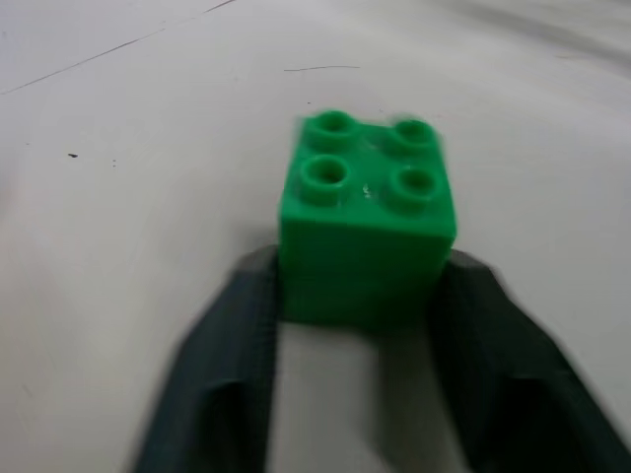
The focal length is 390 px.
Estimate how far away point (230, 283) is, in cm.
8.0
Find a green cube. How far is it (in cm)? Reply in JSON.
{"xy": [369, 217], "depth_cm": 7.5}
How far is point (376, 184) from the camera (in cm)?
8.0
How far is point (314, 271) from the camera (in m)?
0.08
